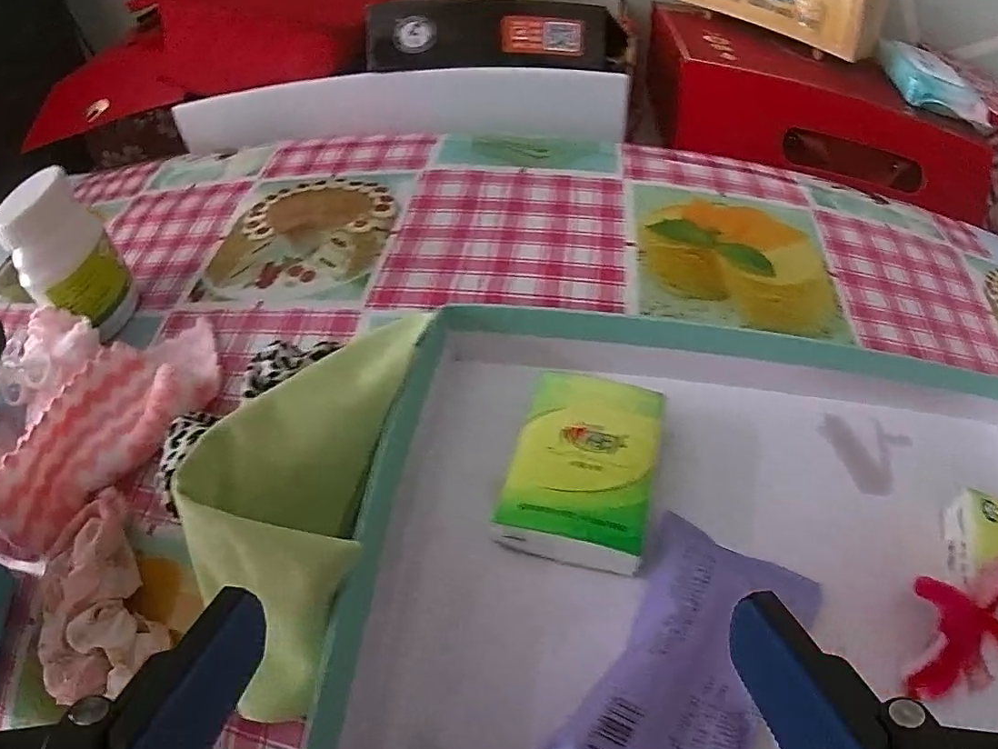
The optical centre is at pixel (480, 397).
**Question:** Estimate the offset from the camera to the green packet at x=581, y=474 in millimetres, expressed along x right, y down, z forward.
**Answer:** 28, 15, 175

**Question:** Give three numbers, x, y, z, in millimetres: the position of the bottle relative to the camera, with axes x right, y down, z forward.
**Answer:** -225, -88, 222

